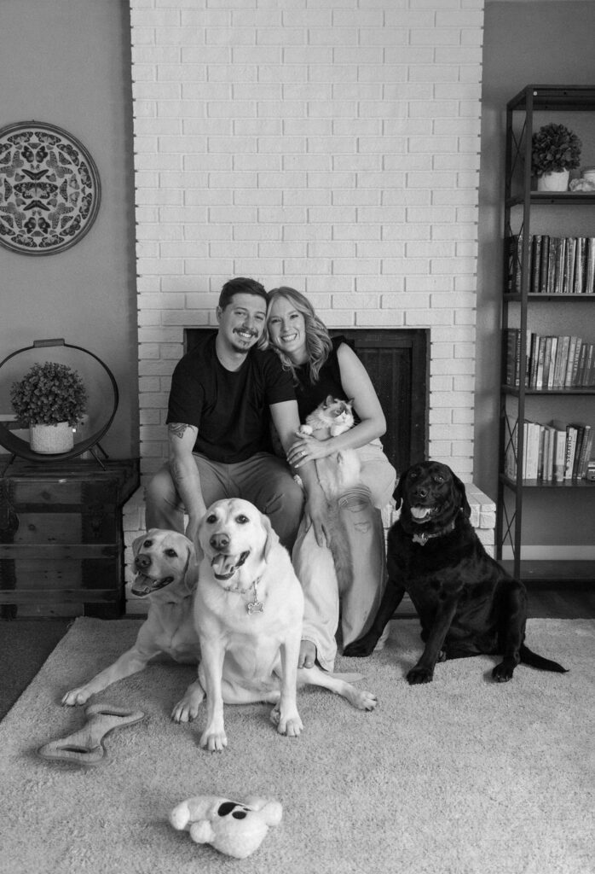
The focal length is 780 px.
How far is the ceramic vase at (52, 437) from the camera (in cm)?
315.0
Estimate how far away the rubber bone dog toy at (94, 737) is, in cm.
195.2
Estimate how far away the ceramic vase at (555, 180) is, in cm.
323.4
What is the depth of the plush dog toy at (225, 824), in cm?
157.8
